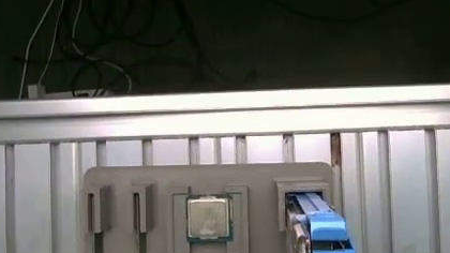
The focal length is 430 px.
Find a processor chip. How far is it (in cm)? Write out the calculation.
Location: (209, 221)
Endpoints: (208, 196), (208, 240)
Size in pixels = 240 - 196 = 44 px
Physical size ≈ 3.5 cm
Distance from the camera = focal length * physical size / size in pixels = 430 * 3.5 / 44 = 34.2 cm
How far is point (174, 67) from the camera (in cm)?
119.9
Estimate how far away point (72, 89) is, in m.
1.207
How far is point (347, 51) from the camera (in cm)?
119.0
